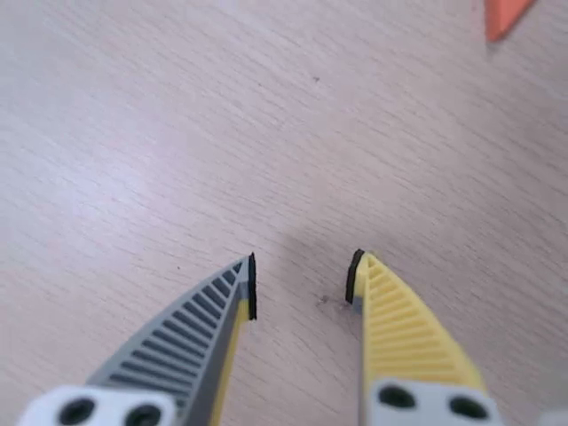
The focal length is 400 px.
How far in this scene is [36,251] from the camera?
0.472ft

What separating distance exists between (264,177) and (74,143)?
6.5 cm

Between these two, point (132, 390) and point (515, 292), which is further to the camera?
point (515, 292)

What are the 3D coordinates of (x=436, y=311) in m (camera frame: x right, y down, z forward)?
(0.057, 0.036, 0.142)

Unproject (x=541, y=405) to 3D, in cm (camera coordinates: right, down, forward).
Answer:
(9.8, 7.3, 14.7)

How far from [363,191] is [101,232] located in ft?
0.300

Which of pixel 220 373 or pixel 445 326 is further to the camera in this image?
pixel 445 326

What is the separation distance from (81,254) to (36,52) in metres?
0.068

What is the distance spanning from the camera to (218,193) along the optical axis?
0.451 ft

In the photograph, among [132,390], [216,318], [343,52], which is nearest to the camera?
[132,390]

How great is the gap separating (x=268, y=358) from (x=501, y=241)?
9.1cm

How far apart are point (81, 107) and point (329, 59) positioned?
8.3 cm

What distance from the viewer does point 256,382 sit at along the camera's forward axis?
0.150m

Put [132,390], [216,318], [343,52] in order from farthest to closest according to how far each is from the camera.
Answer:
[343,52], [216,318], [132,390]

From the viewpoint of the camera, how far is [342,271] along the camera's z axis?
14.1 cm

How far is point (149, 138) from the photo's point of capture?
13.5 cm

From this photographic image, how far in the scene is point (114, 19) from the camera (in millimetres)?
129

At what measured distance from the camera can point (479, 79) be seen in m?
0.128

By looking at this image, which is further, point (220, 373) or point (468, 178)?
point (468, 178)

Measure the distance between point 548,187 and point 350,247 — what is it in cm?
6.8

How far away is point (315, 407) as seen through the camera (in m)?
0.151

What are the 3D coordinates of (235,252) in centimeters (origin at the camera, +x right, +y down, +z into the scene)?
(-1.4, 1.6, 14.1)

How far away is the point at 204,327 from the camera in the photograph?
0.093 meters
